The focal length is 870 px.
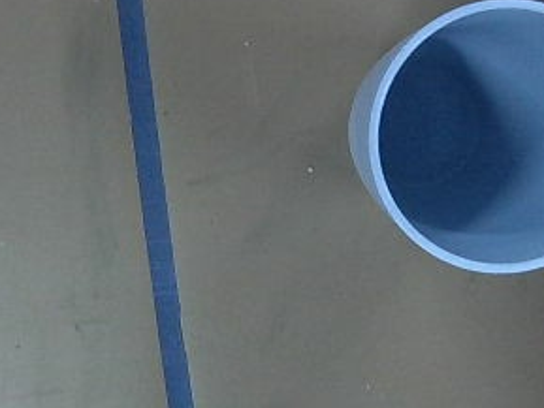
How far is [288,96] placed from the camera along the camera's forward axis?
34.3 cm

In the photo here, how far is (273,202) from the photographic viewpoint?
13.71 inches

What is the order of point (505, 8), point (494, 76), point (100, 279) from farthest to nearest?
point (100, 279)
point (494, 76)
point (505, 8)

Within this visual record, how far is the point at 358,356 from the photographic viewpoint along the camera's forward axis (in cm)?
35.8

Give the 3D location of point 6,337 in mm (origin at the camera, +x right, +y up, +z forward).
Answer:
(-105, -53, 348)

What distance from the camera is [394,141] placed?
347 mm

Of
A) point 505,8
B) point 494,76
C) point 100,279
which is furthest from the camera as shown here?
point 100,279

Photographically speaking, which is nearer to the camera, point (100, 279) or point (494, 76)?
point (494, 76)

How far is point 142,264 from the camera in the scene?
0.35 m

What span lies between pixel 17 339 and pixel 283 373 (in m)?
0.11

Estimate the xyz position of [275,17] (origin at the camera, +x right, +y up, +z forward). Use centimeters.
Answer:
(0.1, 7.3, 33.9)

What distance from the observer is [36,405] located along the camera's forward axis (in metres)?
0.35

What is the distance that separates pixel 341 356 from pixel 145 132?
0.12 meters

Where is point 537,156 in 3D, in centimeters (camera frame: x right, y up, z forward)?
(9.4, 1.7, 30.6)

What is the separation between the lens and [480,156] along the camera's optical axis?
34.6 cm

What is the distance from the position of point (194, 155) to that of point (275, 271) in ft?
0.19

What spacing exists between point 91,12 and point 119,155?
0.06 metres

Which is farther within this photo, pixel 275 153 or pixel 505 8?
pixel 275 153

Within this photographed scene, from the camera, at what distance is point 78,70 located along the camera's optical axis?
0.34 meters

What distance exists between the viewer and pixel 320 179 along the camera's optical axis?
1.144 feet

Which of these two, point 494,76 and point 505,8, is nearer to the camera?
point 505,8

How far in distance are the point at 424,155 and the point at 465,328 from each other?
7.4 centimetres

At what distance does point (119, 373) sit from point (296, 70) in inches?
5.52
